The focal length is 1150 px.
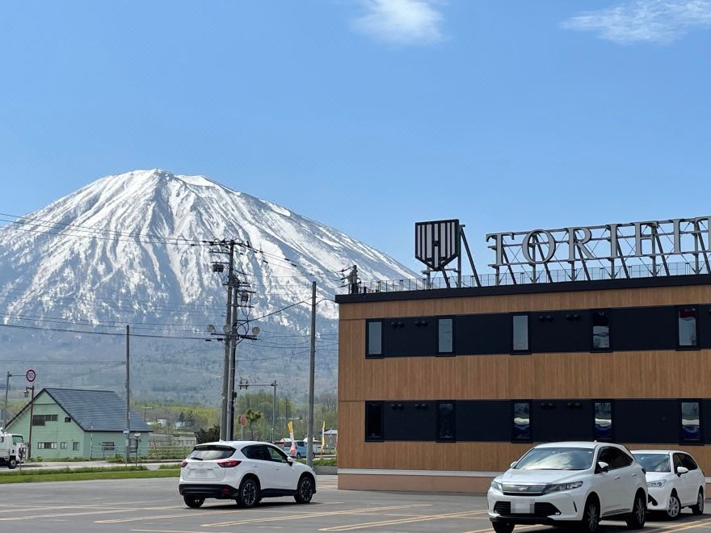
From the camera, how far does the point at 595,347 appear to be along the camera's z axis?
4119cm

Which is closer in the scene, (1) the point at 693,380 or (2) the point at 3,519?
(2) the point at 3,519

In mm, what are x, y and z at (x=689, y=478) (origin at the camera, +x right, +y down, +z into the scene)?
(8143, 5170, 27900)

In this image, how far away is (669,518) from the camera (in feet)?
87.2

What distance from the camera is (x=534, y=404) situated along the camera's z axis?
42.0 m

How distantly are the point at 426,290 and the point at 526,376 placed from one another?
5268 mm

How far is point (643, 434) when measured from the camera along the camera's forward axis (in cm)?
4024

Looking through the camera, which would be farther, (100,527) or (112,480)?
(112,480)

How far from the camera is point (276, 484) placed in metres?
30.9

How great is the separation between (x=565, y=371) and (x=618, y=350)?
208 centimetres

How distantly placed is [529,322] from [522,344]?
854 mm

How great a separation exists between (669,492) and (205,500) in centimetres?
1407

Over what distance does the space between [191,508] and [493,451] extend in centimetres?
1538

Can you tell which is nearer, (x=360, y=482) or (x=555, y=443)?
(x=555, y=443)

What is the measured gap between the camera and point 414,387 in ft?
145

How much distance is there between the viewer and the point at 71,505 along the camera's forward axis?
3221 centimetres

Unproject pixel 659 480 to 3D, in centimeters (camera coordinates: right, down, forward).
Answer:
(709, 500, 2669)

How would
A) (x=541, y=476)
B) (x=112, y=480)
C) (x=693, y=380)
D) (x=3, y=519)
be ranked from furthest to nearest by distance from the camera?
(x=112, y=480)
(x=693, y=380)
(x=3, y=519)
(x=541, y=476)

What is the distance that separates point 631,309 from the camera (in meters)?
40.7

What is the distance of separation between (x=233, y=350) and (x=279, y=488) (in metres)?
30.4

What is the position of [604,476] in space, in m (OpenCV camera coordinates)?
(4.86, 4.09, 22.32)

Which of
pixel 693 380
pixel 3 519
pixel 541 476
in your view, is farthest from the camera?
pixel 693 380

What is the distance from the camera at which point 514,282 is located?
43.9 meters
